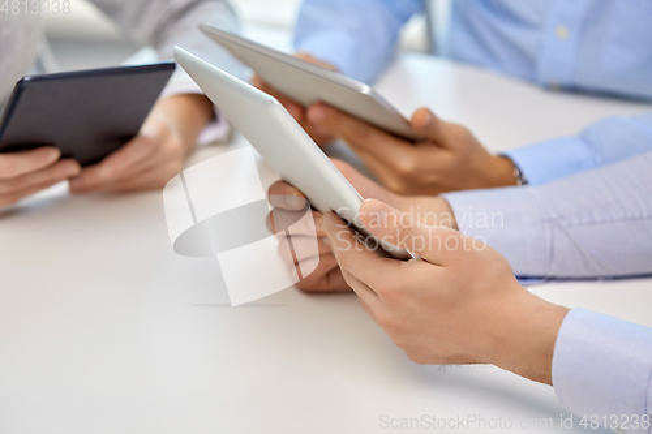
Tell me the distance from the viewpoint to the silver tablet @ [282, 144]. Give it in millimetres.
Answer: about 524 millimeters
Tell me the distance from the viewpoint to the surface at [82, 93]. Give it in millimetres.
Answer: about 681 millimeters
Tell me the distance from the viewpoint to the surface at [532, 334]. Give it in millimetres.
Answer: about 566 millimeters
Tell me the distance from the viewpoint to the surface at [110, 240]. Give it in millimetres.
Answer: about 739 millimeters
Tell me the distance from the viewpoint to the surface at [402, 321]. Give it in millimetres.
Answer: about 574 millimeters
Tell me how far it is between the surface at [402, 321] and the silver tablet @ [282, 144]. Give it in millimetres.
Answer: about 165 millimeters
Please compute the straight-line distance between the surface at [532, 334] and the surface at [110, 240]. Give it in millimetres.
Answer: about 409 millimeters
